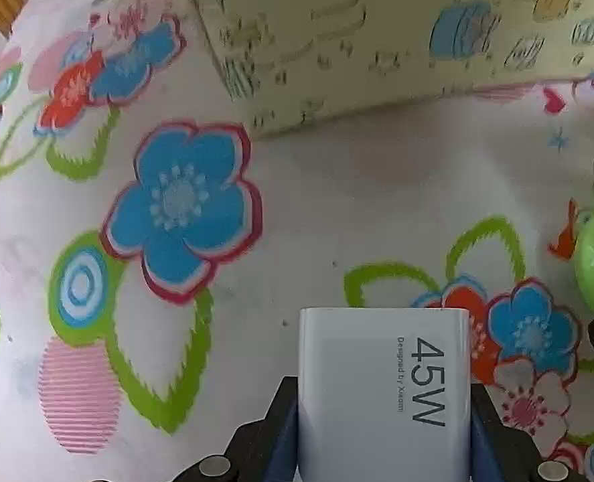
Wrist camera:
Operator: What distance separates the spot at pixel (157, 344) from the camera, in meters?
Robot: 0.169
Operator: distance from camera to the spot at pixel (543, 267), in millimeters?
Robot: 148
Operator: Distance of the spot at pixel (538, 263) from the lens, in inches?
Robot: 5.9
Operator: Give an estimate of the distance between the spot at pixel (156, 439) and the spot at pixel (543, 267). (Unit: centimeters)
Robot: 18.0
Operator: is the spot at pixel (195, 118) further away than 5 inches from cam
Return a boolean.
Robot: True
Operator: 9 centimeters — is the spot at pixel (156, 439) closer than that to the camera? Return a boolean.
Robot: False
